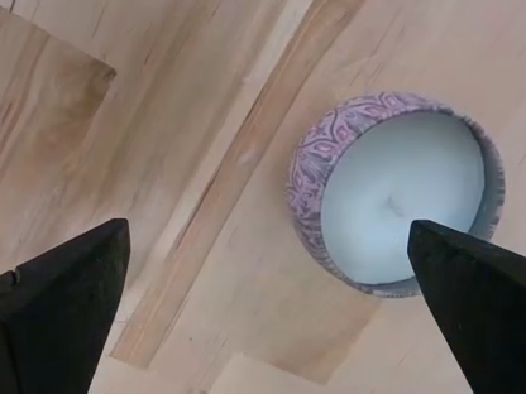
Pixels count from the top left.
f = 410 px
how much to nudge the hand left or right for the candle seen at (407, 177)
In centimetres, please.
My estimate is 4.2 centimetres right.
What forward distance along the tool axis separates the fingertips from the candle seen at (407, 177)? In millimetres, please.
17 millimetres or so.
